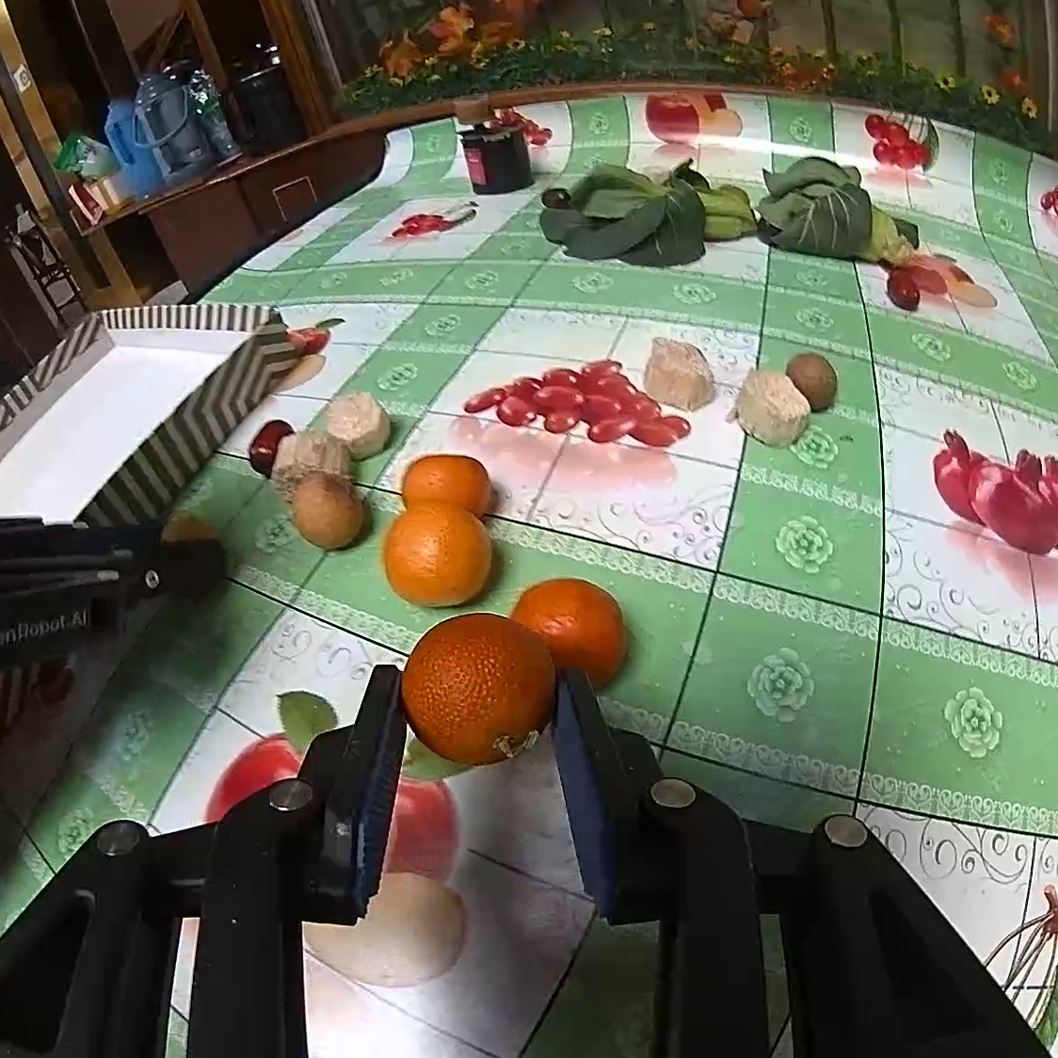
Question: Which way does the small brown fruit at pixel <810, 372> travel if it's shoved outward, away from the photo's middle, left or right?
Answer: Right

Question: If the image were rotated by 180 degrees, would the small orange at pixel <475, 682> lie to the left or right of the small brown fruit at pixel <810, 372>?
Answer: Right

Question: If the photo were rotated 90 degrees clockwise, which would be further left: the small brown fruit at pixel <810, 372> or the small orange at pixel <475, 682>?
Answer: The small orange

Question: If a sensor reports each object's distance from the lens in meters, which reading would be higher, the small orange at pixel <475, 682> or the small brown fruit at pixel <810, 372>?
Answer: The small brown fruit

